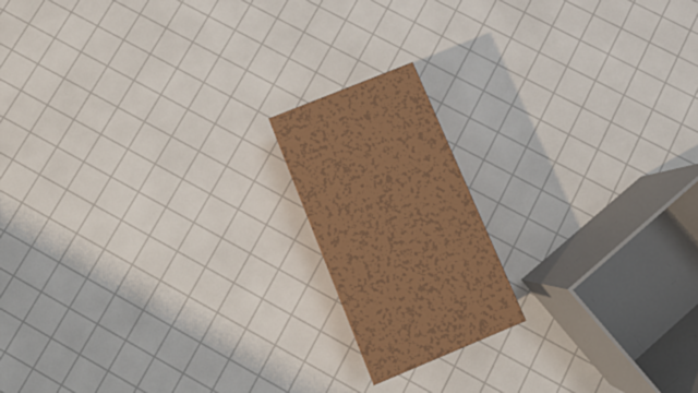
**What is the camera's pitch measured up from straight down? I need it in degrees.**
6

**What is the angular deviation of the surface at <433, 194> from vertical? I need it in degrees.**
90

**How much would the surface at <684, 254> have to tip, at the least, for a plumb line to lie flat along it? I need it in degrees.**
90

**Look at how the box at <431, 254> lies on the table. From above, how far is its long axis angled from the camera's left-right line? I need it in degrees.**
68

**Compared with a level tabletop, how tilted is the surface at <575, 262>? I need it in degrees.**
90

